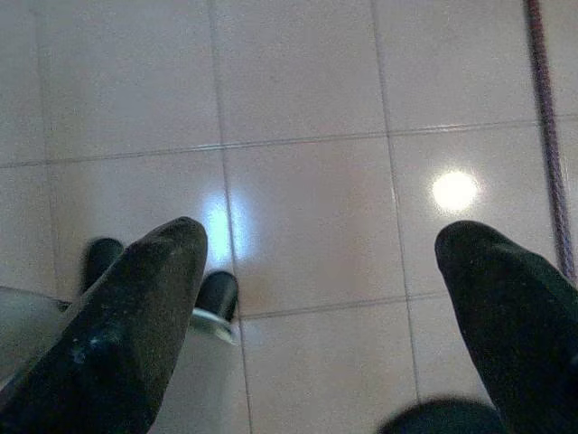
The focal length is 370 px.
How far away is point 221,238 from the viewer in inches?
24.52

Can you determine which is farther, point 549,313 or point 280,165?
point 280,165

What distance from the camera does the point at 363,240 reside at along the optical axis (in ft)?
2.12

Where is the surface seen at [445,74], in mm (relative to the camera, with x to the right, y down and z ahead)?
(295, -258, 678)

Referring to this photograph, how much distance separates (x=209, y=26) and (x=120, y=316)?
68.2cm

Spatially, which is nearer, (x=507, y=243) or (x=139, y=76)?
(x=507, y=243)

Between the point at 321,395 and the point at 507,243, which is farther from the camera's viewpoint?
the point at 321,395

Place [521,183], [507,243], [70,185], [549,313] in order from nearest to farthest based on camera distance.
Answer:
[549,313] < [507,243] < [70,185] < [521,183]

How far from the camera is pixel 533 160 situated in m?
0.68

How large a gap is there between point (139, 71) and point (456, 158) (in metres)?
0.59

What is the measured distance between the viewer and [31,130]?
0.60 metres

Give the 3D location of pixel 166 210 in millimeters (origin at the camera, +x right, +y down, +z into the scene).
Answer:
(-208, -3, 615)

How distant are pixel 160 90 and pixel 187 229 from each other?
602 millimetres

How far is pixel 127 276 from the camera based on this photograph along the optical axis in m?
0.07

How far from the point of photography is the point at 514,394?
0.232ft

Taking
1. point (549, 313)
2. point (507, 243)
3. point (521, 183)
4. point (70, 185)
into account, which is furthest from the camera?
point (521, 183)

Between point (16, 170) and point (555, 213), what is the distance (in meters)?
0.96

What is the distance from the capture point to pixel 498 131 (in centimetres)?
68.1

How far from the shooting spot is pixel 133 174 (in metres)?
0.61

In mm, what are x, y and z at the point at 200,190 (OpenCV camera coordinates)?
(-151, -37, 623)

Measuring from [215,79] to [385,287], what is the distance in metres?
0.48

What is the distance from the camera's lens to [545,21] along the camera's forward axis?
698 mm

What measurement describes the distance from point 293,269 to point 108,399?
1.902ft
